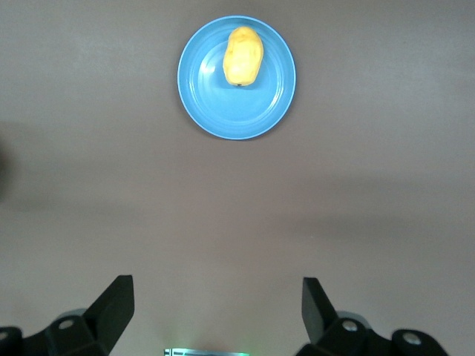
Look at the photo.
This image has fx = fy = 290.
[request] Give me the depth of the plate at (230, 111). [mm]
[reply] about 511 mm
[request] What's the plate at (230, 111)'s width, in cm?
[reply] about 20.0 cm
